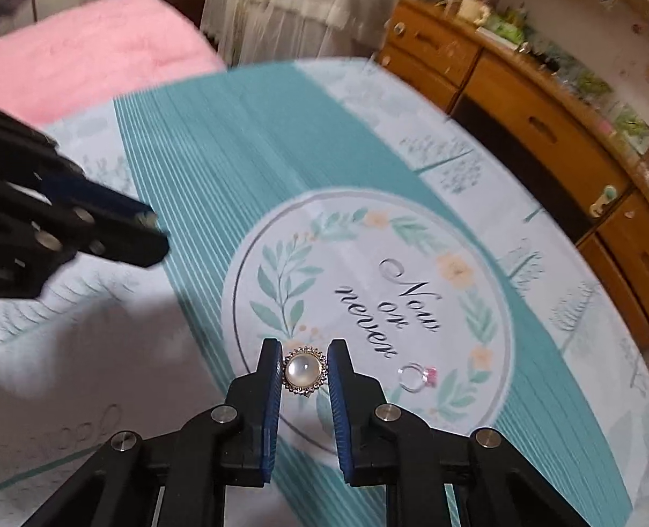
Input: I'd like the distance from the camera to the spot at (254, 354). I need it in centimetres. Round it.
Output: 17
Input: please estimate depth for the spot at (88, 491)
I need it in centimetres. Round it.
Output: 4
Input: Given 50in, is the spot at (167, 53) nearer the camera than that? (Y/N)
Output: Y
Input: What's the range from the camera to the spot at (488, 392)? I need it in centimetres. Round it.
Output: 18
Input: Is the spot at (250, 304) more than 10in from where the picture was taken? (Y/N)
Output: N
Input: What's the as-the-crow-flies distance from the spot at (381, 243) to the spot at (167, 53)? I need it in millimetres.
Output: 732
